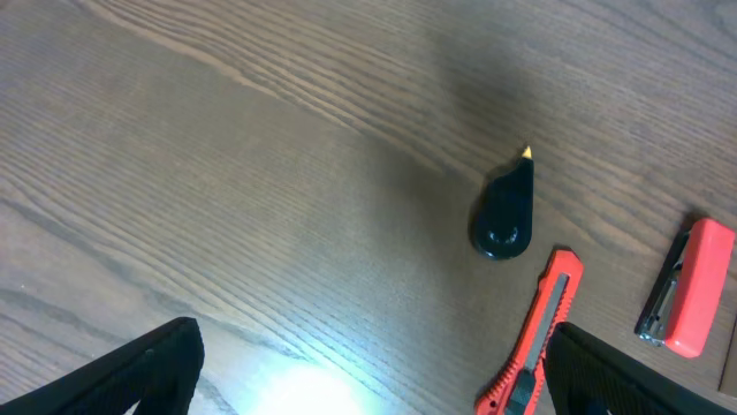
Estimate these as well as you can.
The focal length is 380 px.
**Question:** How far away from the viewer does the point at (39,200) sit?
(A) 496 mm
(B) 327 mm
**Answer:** B

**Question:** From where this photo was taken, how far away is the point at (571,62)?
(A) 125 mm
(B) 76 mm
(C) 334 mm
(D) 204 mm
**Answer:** C

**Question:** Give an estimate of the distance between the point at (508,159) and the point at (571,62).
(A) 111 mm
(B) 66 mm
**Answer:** A

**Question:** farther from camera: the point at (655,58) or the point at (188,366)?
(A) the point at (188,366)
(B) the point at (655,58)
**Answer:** B

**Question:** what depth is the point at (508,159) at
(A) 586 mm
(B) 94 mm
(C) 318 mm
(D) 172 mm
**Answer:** C

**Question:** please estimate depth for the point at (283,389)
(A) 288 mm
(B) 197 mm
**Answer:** A

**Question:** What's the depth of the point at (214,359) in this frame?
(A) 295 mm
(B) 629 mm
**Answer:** A

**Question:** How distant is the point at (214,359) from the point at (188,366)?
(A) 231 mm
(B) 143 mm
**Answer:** A

